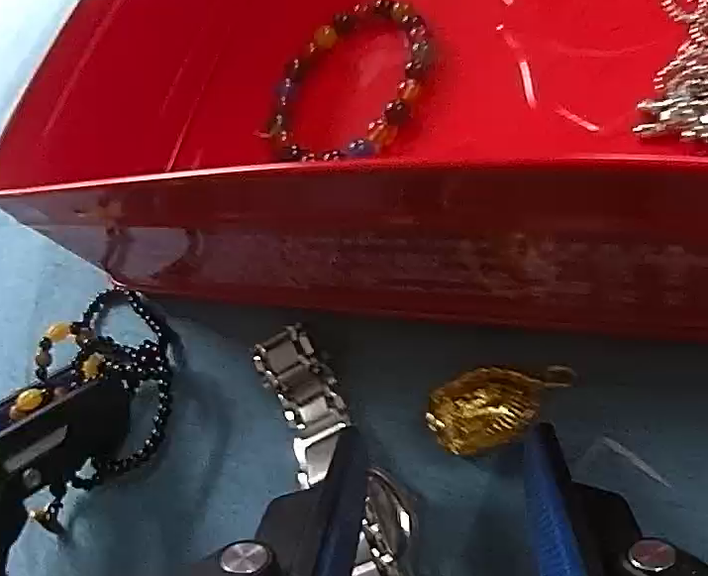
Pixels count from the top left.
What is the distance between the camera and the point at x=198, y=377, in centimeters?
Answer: The point at x=198, y=377 sits 17.0 centimetres from the camera.
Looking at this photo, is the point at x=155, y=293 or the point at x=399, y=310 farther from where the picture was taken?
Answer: Between the point at x=155, y=293 and the point at x=399, y=310, the more distant from the lens is the point at x=155, y=293.
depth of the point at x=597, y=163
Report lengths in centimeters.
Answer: The distance between the lens and the point at x=597, y=163 is 6.9 centimetres.
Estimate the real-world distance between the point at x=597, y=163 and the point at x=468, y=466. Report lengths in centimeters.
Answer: The estimated distance from the point at x=468, y=466 to the point at x=597, y=163 is 8.1 centimetres.
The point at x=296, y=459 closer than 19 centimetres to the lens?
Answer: Yes.
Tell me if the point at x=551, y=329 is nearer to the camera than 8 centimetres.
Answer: No.
